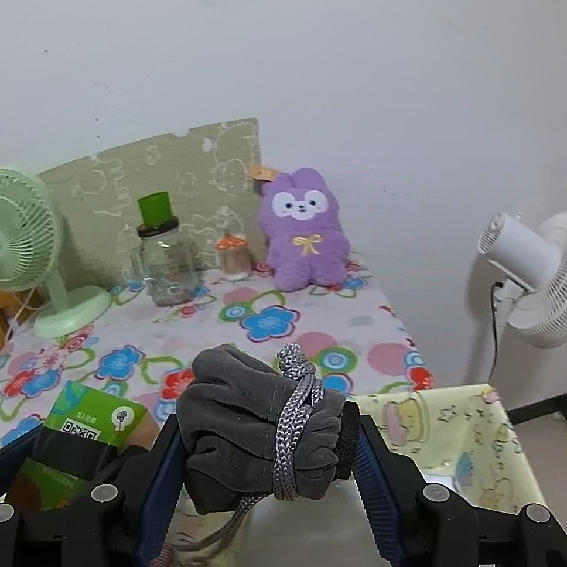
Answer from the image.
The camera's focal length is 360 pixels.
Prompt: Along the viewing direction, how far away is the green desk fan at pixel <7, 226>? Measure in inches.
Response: Seen from the camera, the green desk fan at pixel <7, 226> lies at a depth of 16.6 in.

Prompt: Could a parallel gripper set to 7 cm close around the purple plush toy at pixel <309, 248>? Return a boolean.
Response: false

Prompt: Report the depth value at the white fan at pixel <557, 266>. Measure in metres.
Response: The white fan at pixel <557, 266> lies at roughly 0.503 m from the camera.

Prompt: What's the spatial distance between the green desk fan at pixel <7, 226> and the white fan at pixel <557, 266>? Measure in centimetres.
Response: Taking depth into account, the green desk fan at pixel <7, 226> and the white fan at pixel <557, 266> are 92.9 cm apart.

